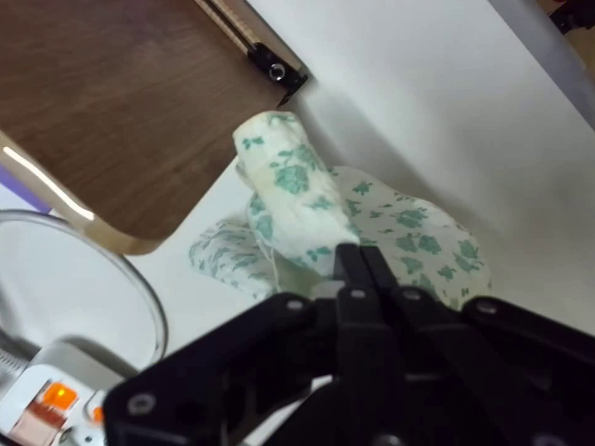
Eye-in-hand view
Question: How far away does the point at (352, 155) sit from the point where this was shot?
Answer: about 396 millimetres

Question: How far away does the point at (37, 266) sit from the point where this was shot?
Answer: about 387 millimetres

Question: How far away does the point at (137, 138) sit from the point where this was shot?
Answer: about 179 millimetres

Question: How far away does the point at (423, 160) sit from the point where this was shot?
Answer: about 404 millimetres

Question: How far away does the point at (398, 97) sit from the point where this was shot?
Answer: about 389 millimetres

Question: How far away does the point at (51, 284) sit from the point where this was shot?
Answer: about 392 millimetres

